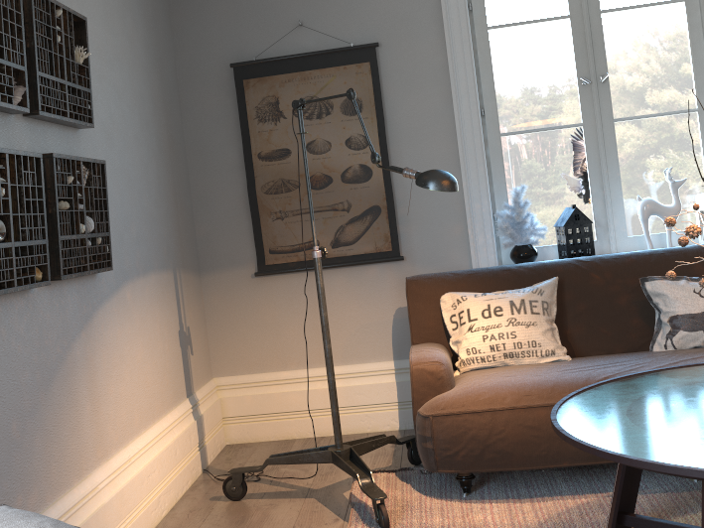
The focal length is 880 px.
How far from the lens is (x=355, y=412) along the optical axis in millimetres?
4647

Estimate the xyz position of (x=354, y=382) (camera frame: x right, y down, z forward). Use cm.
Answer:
(1, 62, 465)

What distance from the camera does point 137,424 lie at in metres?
3.53

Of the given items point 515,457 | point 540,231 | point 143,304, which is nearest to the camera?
point 515,457

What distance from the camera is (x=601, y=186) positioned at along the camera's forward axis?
4.54m

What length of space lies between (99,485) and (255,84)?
91.2 inches

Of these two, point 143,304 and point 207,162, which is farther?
point 207,162

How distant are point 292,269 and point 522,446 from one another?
69.3 inches

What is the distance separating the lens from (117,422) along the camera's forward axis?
131 inches

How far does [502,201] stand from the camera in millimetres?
4591

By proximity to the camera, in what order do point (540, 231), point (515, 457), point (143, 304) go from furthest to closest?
point (540, 231)
point (143, 304)
point (515, 457)

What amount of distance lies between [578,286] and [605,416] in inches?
57.6

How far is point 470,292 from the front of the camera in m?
3.98

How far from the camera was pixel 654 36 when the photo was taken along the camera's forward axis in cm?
447

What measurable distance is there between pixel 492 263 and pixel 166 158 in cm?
174

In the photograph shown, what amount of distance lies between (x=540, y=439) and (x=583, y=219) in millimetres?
1480

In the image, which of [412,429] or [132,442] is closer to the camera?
[132,442]

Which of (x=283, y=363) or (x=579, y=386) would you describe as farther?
(x=283, y=363)

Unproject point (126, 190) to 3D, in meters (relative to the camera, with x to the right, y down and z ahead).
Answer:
(-0.95, -0.31, 3.68)

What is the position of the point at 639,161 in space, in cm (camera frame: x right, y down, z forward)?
(146, -52, 452)

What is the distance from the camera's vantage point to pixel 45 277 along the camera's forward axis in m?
2.71

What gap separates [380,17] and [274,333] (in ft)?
5.77

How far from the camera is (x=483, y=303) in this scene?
3.82 metres
